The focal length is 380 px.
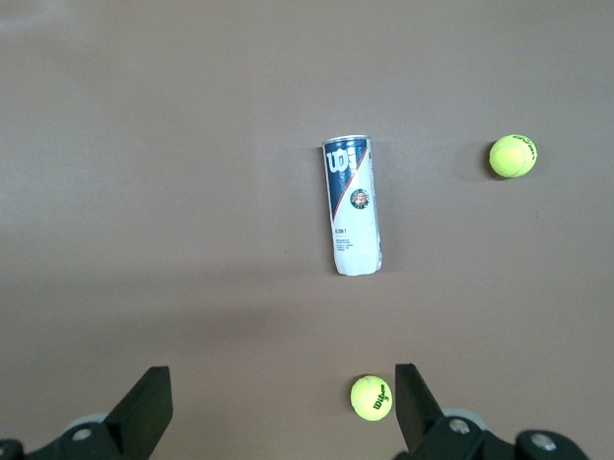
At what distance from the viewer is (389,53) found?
0.623m

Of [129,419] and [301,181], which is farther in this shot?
[301,181]

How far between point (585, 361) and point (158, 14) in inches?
36.82

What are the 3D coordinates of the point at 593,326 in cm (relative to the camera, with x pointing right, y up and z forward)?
(49.9, -16.8, 65.4)

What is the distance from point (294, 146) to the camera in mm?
635

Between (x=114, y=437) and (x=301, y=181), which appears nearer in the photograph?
(x=114, y=437)

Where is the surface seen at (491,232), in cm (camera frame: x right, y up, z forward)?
(31.3, -0.5, 64.3)

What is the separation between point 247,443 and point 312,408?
0.437ft

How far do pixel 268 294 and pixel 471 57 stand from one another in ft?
1.700

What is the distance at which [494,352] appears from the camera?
658mm

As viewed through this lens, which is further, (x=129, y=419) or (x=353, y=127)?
(x=353, y=127)

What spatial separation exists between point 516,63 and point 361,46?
258mm

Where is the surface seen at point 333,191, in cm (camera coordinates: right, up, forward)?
(4.1, 5.8, 58.3)

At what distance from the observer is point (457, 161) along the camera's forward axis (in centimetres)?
63.5

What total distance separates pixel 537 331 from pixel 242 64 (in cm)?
67.7

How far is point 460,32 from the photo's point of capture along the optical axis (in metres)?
0.619

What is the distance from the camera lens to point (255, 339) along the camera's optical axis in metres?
0.658

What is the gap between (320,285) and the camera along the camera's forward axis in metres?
0.652

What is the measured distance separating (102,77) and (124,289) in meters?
0.355

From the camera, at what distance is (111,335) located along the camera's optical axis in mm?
658

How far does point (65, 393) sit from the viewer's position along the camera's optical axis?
665 millimetres
